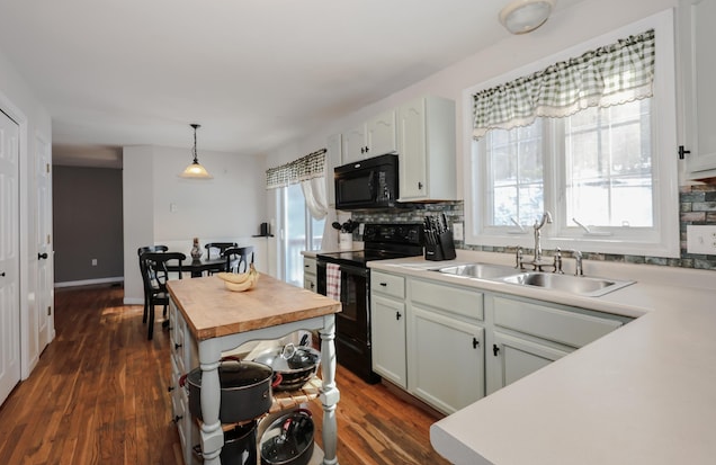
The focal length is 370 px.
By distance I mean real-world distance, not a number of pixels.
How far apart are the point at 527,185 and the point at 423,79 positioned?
1.24 metres

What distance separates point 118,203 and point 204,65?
5.84m

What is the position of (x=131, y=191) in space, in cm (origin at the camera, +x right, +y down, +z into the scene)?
(-329, -59, 536)

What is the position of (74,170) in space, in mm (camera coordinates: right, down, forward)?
(-5292, -1158, 6909)

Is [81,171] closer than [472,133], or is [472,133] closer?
[472,133]

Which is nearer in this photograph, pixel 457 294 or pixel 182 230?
pixel 457 294

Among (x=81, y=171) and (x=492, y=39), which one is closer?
(x=492, y=39)

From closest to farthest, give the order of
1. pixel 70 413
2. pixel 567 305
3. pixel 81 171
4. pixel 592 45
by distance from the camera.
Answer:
pixel 567 305, pixel 592 45, pixel 70 413, pixel 81 171

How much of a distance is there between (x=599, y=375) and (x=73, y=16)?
282 cm

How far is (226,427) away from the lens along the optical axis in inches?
62.3

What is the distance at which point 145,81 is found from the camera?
2.95 meters

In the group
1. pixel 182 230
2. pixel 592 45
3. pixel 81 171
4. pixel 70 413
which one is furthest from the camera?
pixel 81 171

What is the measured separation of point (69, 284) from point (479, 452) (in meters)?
8.46

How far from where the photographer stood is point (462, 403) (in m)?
1.94

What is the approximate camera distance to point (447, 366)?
2.03m

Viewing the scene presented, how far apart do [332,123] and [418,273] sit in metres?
2.54

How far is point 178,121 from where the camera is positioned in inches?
161

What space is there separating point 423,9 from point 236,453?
2.30 metres

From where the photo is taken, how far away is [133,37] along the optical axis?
2255mm

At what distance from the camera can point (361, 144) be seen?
3.12 metres

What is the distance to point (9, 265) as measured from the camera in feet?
8.20

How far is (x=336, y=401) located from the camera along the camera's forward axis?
5.03 ft

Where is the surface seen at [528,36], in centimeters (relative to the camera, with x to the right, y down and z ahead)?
(103, -118, 223)
